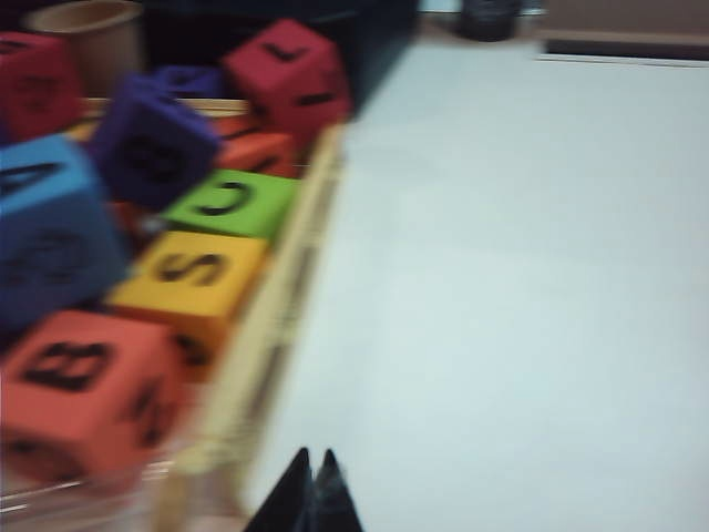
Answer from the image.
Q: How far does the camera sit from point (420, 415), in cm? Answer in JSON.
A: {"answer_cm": 22.5}
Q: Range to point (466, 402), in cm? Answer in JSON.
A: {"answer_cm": 22.9}
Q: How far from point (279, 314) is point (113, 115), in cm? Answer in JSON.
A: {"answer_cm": 14.0}
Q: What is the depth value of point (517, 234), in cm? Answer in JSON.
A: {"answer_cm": 31.9}
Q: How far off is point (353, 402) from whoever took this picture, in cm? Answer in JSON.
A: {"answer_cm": 23.1}
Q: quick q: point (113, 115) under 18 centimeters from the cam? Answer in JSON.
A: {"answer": false}
